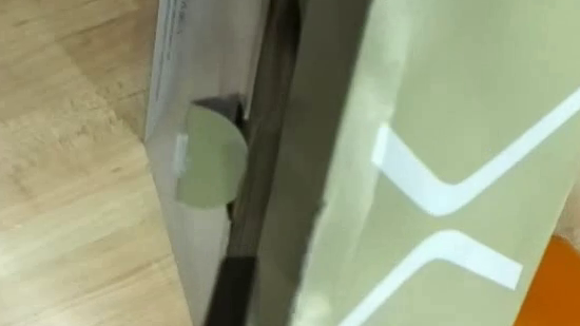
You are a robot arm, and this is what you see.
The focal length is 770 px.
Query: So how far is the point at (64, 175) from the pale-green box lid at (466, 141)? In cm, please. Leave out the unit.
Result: 22.9
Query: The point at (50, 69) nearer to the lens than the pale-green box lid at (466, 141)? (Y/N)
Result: N.
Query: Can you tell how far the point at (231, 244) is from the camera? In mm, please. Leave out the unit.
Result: 215
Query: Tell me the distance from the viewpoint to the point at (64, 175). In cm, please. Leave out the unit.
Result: 37.2
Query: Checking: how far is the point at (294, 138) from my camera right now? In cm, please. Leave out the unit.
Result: 18.5
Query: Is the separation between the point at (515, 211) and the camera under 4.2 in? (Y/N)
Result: N.
